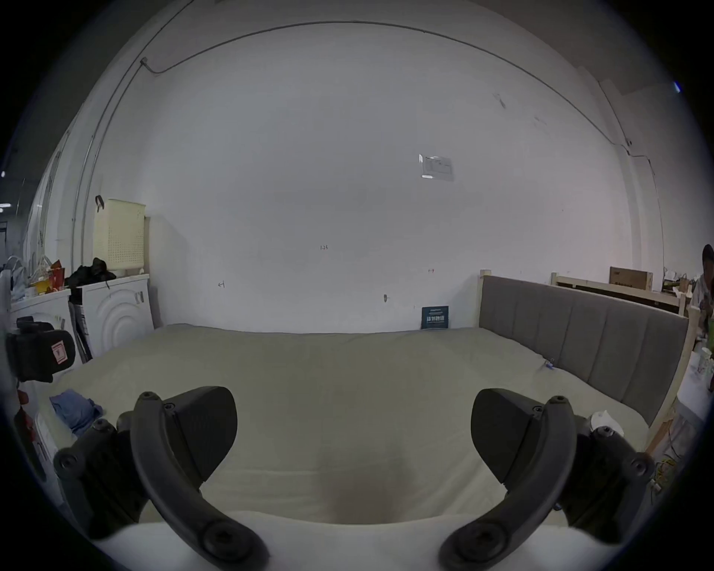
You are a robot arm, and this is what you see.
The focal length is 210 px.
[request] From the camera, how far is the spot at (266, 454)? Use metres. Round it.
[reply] 0.32 metres
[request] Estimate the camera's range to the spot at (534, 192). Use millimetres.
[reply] 1152 millimetres
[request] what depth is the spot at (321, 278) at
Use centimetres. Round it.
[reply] 114 centimetres
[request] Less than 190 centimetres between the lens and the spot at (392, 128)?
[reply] Yes
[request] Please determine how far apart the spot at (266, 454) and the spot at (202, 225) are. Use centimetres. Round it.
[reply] 130 centimetres
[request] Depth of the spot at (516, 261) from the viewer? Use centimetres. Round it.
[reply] 120 centimetres
